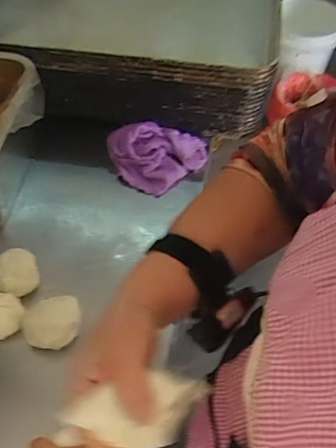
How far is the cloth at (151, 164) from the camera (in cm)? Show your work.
Edges: (108, 156), (208, 156)
True size ≈ 16.5 cm
Size in the image = 208 − 108 = 100 px
Focal length ≈ 460 px
Depth = focal length × true size ÷ size in the image = 460 × 16.5 ÷ 100 = 75.9 cm
